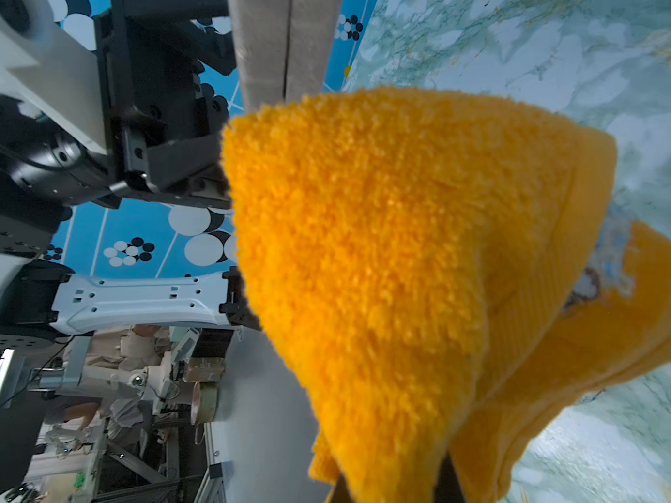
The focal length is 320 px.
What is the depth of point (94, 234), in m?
0.588
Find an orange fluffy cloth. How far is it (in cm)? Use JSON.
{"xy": [458, 295], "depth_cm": 5.4}
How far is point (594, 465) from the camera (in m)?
0.233
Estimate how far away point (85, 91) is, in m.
0.158
